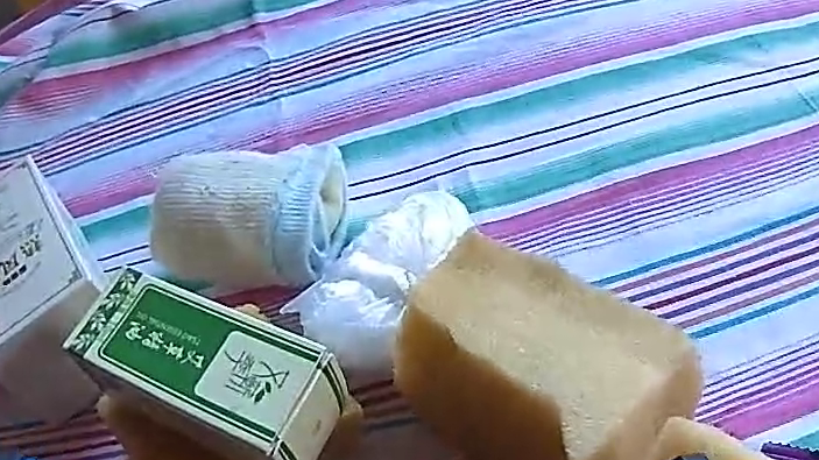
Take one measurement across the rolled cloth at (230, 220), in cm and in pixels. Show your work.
Real span ≈ 7.3 cm
Edges: (150, 226), (345, 213)
Span in the image = √((345 - 150)² + (226 - 213)²) = 195 px
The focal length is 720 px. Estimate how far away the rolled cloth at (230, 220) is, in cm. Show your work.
Depth = focal length · real span / span in the image = 720 · 7.3 / 195 = 27.0 cm
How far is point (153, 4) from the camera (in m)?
0.396
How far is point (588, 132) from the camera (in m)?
0.282
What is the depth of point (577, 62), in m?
0.310
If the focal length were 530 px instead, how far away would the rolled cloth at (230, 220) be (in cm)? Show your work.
Depth = focal length · real span / span in the image = 530 · 7.3 / 195 = 19.8 cm
